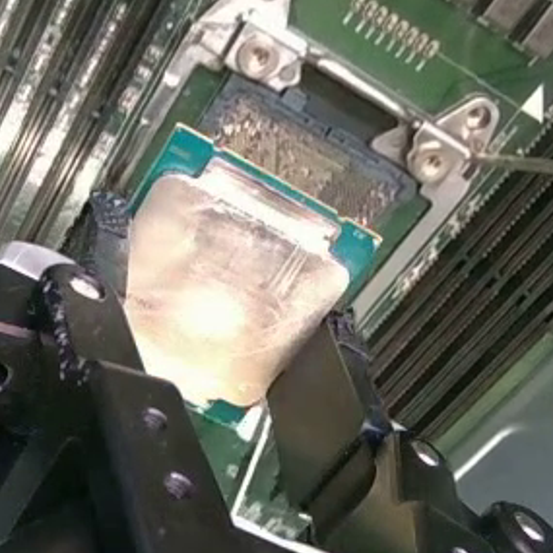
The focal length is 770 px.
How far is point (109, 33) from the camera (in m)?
0.161
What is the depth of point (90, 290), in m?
0.114
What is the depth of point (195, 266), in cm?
14.2
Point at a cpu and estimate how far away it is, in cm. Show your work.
Pixel: (216, 278)
Edge pixels: (127, 229), (307, 333)
Size in pixels = √((307 − 127)² + (333 − 229)²) = 208 px
Physical size ≈ 4.1 cm
Distance from the camera = focal length × physical size / size in pixels = 770 × 4.1 / 208 = 15.2 cm
